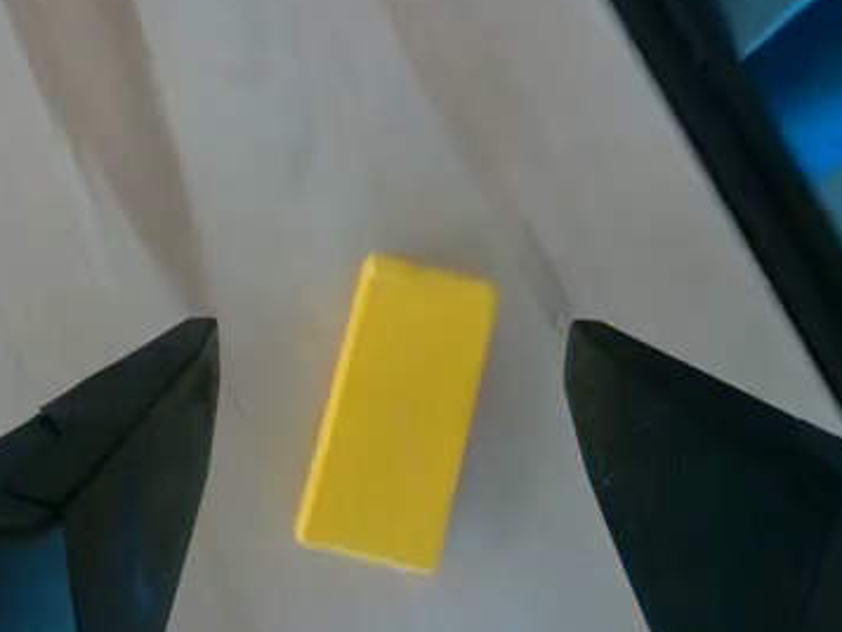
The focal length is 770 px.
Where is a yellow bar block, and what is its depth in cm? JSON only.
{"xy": [399, 413], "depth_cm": 15.5}
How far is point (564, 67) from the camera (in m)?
0.181
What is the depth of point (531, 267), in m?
0.174
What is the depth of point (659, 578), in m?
0.085
